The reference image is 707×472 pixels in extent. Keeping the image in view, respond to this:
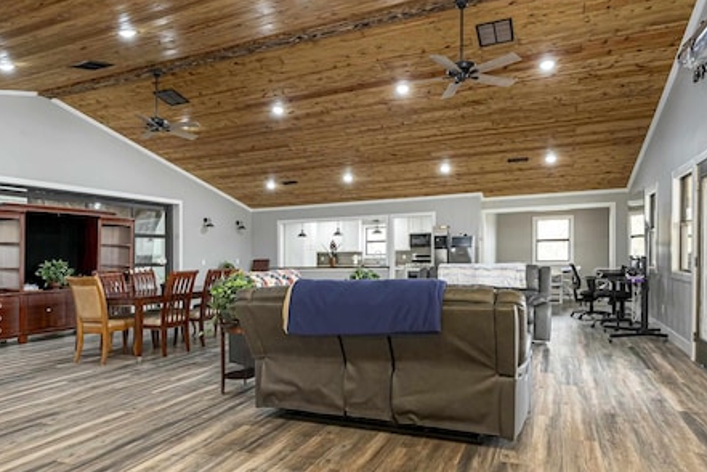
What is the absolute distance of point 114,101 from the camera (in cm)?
756

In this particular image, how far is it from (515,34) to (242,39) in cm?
308

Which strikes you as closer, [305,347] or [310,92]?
[305,347]

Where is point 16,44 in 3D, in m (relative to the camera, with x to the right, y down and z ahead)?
(-3.60, -2.04, 5.24)

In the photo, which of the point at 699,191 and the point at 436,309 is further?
the point at 699,191

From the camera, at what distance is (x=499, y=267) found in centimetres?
658

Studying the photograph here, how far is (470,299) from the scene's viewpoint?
2629 mm

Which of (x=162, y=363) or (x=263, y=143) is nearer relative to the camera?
(x=162, y=363)

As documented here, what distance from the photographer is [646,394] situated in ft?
12.5

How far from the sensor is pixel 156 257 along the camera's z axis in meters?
9.56

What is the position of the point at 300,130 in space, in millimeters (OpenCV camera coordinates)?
(-879, -1734, 8091)

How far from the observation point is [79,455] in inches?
107

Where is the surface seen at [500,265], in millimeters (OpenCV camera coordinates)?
(2055, 419, 6748)

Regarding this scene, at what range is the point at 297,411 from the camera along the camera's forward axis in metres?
3.42

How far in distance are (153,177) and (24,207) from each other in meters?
3.09

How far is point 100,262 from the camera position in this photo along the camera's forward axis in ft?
24.2

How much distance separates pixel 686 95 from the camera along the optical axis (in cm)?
548

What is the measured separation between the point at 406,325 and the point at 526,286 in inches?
155

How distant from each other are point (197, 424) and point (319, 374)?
0.91 metres

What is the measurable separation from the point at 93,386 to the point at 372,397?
107 inches

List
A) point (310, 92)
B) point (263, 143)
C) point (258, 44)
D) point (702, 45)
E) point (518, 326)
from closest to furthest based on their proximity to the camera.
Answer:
1. point (518, 326)
2. point (702, 45)
3. point (258, 44)
4. point (310, 92)
5. point (263, 143)

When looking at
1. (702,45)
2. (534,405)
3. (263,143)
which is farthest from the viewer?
(263,143)

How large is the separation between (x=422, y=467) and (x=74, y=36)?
17.7 feet
